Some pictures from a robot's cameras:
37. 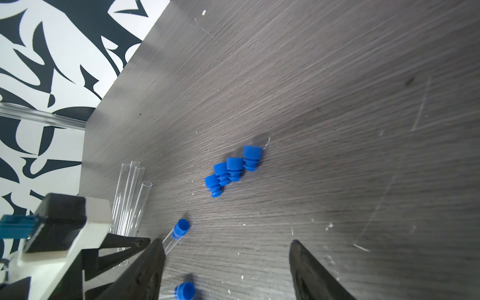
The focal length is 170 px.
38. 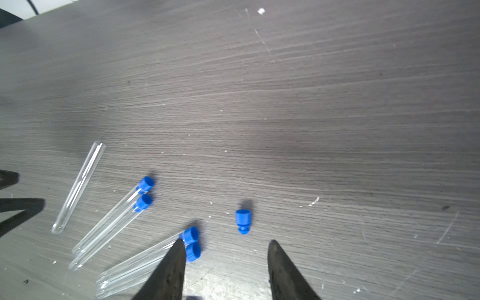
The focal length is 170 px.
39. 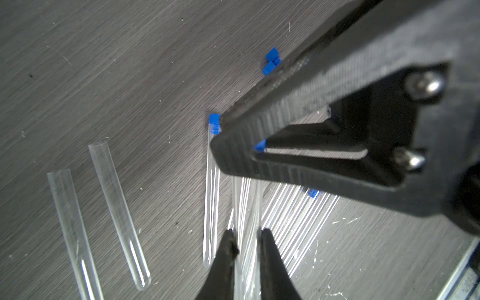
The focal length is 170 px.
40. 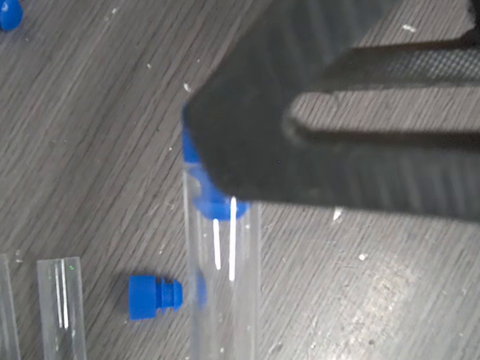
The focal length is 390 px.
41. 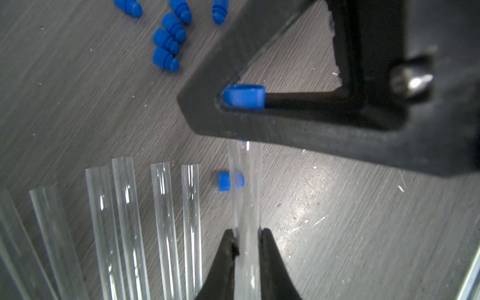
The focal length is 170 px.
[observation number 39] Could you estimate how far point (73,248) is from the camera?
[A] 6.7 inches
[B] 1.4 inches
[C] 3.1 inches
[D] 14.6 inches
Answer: A
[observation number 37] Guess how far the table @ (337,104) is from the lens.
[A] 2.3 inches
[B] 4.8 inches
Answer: B
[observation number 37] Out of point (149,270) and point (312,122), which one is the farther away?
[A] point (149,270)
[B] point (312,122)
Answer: B
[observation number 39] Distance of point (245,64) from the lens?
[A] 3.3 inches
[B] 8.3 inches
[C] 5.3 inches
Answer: B
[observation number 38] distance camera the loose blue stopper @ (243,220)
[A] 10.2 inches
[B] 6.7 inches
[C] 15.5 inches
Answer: B
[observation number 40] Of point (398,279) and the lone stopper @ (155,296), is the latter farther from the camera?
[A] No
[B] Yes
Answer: A
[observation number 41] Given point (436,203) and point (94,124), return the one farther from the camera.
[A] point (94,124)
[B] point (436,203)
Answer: B
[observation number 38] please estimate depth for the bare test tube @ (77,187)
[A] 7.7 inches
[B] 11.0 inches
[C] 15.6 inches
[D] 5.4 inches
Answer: B
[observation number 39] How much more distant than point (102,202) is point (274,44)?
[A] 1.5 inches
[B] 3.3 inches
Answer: A
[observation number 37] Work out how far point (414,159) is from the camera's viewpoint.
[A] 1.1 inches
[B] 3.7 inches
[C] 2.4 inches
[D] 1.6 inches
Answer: B
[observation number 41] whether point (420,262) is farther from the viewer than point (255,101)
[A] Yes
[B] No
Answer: A
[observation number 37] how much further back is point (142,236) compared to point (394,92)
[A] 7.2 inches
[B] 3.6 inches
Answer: A
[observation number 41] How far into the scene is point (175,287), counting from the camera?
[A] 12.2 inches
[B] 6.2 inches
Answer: B
